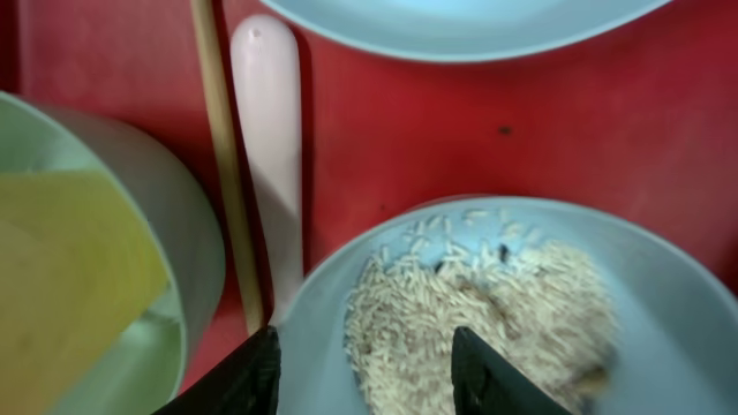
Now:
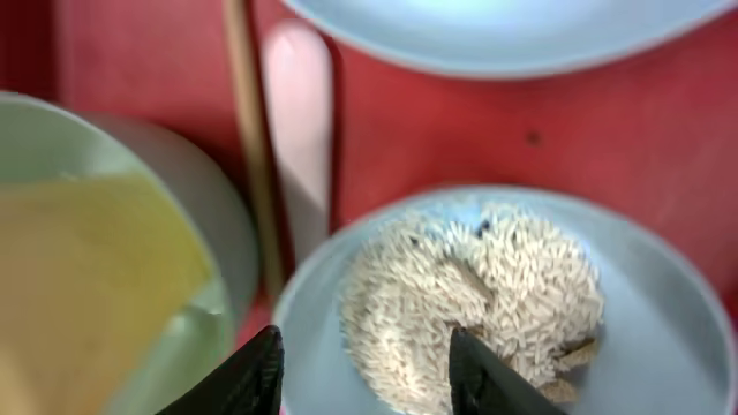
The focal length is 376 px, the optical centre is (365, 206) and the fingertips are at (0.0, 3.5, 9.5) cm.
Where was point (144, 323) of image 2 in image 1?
[94, 332]
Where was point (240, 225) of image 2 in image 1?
[208, 231]
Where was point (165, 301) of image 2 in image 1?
[121, 310]
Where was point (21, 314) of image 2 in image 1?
out of view
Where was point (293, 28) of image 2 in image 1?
[261, 22]
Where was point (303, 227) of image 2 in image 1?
[277, 235]
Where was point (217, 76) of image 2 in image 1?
[185, 74]
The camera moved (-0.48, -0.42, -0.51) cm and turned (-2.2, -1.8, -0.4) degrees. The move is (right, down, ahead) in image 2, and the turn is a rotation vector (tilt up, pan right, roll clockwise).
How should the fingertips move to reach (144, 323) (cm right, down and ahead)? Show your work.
In image 1: (94, 332)
Lens distortion: small
With the camera's turn undone = (94, 332) rotated by (2.2, 1.8, 0.4) degrees = (114, 312)
Shift in x = 114 − 144 = -30 px
Pixels from centre = 114 − 365 = -251 px
Depth = (focal length × move right − pixels from centre × move ahead) ÷ shift = (376 × (-0.48) − (-251) × (-0.51)) ÷ (-30) = (-180.48 − 128.01) ÷ (-30) = -308.49 ÷ (-30) = 10.3 cm
Right of the camera = (x − centre x) × depth ÷ focal length = (144 − 365) × 10.3 ÷ 376 = -6.1 cm
Down from the camera = (y − centre y) × depth ÷ focal length = (323 − 206) × 10.3 ÷ 376 = 3.2 cm
Offset = (right, down, depth) − fingertips = (-6.1, 3.2, 10.3) − (0.0, 3.5, 9.5) = (-6.1, -0.3, 0.8) cm
If I closed now, would that point be between the fingertips? no
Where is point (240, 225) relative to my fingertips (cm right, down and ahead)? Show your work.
In image 1: (208, 231)
Lens distortion: small
With the camera's turn undone = (208, 231) rotated by (2.2, 1.8, 0.4) degrees = (222, 215)
Shift in x = 222 − 240 = -18 px
Pixels from centre = 222 − 365 = -143 px
Depth = (focal length × move right − pixels from centre × move ahead) ÷ shift = (376 × (-0.48) − (-143) × (-0.51)) ÷ (-18) = (-180.48 − 72.93) ÷ (-18) = -253.41 ÷ (-18) = 14.1 cm
Right of the camera = (x − centre x) × depth ÷ focal length = (240 − 365) × 14.1 ÷ 376 = -4.7 cm
Down from the camera = (y − centre y) × depth ÷ focal length = (225 − 206) × 14.1 ÷ 376 = 0.7 cm
Offset = (right, down, depth) − fingertips = (-4.7, 0.7, 14.1) − (0.0, 3.5, 9.5) = (-4.7, -2.8, 4.6) cm
If I closed now, would that point be between the fingertips? no
